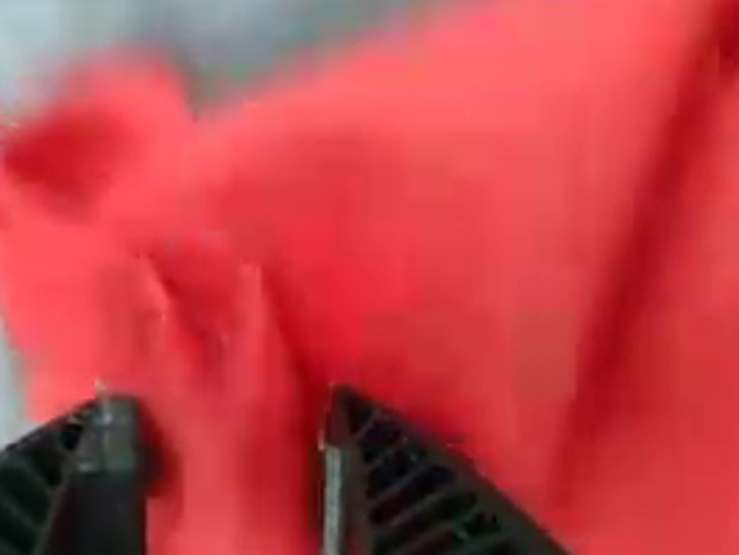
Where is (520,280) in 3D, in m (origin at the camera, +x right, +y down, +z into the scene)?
(0.015, 0.000, 0.132)

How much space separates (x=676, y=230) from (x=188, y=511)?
60 mm

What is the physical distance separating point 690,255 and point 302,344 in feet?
0.135

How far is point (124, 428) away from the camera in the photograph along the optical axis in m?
0.127

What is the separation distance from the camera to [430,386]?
5.45 inches

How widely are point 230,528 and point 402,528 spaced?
0.036 meters

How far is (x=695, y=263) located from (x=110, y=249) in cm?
6.1

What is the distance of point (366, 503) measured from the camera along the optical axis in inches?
4.52

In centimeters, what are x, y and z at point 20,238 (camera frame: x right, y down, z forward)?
(-3.8, -0.4, 13.6)

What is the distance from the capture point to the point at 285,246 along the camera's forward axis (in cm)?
13.4

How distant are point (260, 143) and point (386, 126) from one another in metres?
0.013

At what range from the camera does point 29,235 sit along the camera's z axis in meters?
0.135

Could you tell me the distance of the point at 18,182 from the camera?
0.449 feet

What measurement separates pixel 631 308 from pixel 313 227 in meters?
0.034

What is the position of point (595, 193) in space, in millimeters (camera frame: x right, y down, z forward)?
(22, -8, 129)

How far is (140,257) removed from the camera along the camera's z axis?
0.134m

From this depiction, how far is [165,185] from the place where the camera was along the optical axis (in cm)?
13.3

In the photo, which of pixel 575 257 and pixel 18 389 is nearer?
pixel 575 257

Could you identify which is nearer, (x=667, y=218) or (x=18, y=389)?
(x=667, y=218)

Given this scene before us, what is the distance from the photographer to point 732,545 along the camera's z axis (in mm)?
150
